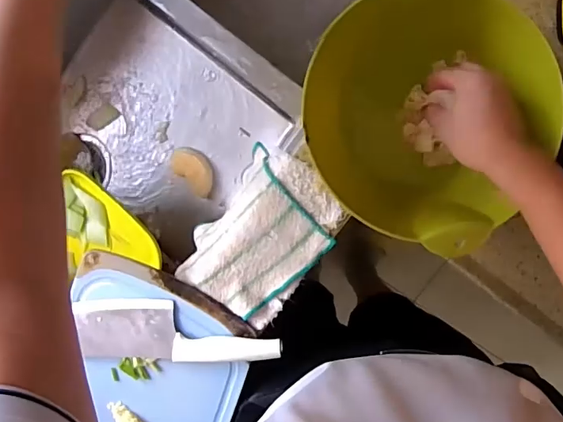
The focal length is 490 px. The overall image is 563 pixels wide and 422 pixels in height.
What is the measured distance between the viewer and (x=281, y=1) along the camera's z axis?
0.69 m

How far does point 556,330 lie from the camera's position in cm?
51.9

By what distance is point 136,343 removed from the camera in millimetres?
531

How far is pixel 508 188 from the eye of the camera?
36.3cm

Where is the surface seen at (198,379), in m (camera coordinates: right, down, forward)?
(-0.103, 0.190, 0.535)

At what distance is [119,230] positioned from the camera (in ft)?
2.02

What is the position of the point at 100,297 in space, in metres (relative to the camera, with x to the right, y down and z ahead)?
(-0.214, 0.096, 0.531)

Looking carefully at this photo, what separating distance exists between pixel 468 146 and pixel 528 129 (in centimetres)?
7.3

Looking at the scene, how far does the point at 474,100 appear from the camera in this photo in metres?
0.38

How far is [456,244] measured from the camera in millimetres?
421

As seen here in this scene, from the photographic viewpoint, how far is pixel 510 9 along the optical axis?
15.09 inches

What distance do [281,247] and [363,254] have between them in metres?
0.79

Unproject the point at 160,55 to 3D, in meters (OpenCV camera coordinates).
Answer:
(-0.196, -0.233, 0.709)

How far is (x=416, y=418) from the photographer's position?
0.998 ft

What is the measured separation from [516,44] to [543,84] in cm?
4.6
